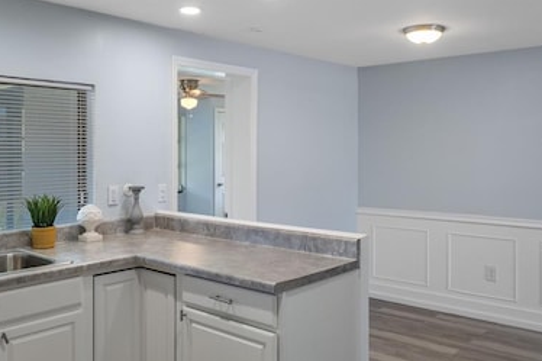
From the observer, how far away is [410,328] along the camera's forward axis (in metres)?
4.35

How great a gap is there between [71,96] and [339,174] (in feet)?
9.15

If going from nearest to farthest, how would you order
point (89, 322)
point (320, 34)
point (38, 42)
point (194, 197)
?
1. point (89, 322)
2. point (38, 42)
3. point (320, 34)
4. point (194, 197)

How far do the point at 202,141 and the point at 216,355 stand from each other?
4830 mm

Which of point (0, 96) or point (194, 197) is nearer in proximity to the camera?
point (0, 96)

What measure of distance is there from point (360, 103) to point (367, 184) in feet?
2.63

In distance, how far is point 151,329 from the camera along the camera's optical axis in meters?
2.53

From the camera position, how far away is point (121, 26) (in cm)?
331

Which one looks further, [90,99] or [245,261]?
[90,99]

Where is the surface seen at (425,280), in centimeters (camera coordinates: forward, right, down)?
(497, 138, 90)

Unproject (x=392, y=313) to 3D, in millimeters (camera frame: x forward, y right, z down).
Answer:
(4758, 1039, 1153)

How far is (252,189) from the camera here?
14.0ft

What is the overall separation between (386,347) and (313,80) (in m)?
2.31

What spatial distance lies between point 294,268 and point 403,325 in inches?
98.6

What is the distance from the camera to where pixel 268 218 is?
4.39 m

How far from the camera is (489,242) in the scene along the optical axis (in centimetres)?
465

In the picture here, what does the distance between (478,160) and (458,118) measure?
408 mm

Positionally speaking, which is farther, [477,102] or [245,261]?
[477,102]

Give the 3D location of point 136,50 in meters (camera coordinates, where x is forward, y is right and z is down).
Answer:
(3.40, -0.85, -0.82)

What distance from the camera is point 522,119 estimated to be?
4520mm

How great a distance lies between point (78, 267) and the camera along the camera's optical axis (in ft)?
7.70

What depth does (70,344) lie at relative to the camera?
91.7 inches

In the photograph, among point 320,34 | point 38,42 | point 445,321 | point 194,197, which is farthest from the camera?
point 194,197
